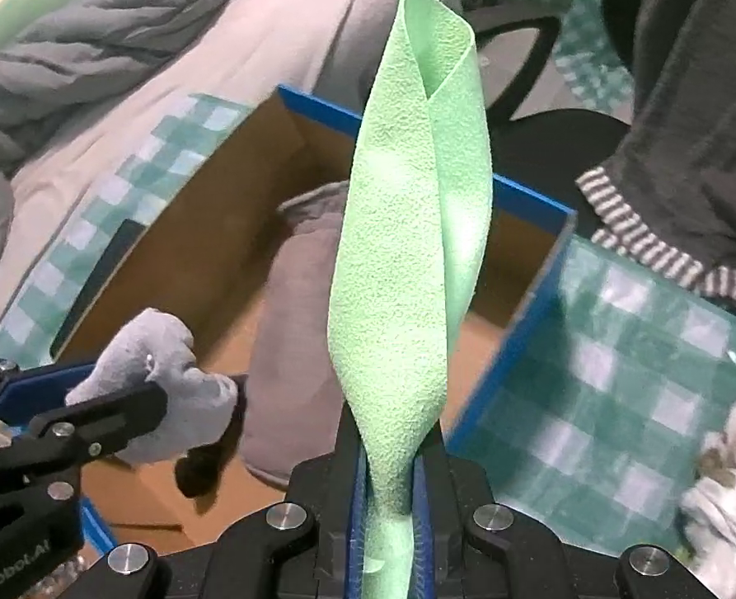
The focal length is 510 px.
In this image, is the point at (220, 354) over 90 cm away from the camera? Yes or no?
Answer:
No
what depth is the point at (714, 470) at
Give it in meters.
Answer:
The depth is 0.26 m.
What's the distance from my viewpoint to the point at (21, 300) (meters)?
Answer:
The camera is 0.46 m from the point at (21, 300).
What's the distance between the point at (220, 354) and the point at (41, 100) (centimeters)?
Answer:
approx 95 cm
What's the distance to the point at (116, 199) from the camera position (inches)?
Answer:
The camera is 20 in from the point at (116, 199).
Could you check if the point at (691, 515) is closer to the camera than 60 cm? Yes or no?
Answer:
Yes
